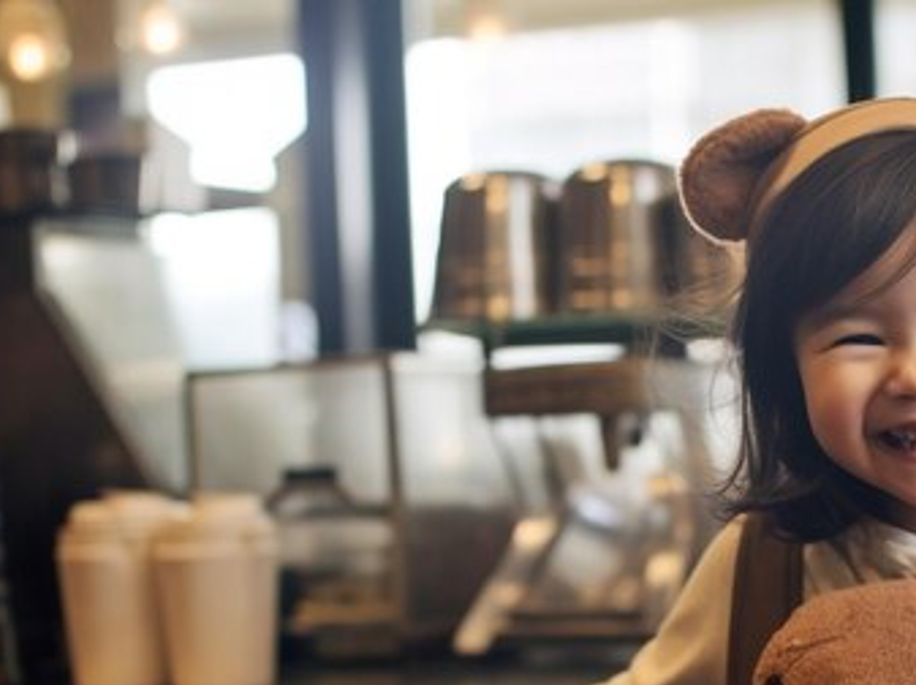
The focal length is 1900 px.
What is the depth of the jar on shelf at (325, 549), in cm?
197.7
